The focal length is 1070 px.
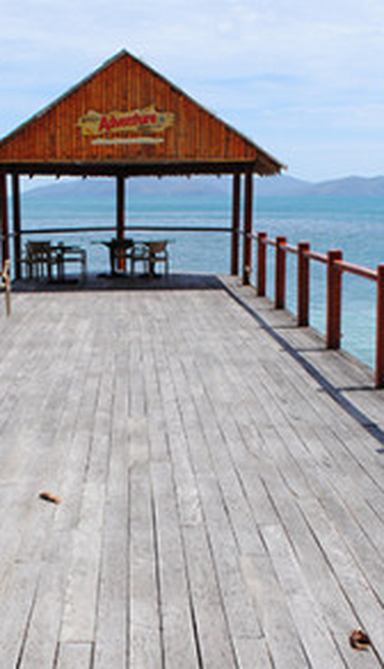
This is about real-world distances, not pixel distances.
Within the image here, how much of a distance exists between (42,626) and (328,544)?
1.52m

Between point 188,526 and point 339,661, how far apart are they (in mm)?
1550

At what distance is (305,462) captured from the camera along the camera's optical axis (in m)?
6.26

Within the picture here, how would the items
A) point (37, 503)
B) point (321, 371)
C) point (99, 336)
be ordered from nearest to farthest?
point (37, 503) → point (321, 371) → point (99, 336)

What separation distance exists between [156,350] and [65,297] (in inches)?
235

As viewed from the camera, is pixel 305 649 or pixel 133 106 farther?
pixel 133 106

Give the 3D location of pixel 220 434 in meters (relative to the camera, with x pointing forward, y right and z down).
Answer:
(6.92, 0.18, 0.65)

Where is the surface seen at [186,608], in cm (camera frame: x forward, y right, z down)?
(393, -2, 102)

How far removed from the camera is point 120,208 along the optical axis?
21201 mm

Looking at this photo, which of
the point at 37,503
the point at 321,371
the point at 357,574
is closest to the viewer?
the point at 357,574

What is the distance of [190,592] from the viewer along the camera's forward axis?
13.4ft

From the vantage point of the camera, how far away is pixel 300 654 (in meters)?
3.54

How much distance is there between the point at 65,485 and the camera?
5.65m

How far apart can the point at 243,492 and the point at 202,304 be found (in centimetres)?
978

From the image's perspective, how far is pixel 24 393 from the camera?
837cm

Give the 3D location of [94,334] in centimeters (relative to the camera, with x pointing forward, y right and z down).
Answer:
(1202, -108, 0)

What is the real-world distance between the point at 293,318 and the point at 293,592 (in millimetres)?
9708

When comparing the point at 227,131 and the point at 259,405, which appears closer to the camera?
the point at 259,405

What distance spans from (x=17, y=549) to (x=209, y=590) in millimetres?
955

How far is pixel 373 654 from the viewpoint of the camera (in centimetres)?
355

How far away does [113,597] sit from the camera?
13.2 feet

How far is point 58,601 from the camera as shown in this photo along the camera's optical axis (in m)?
3.98

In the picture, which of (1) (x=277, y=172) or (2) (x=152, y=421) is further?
(1) (x=277, y=172)
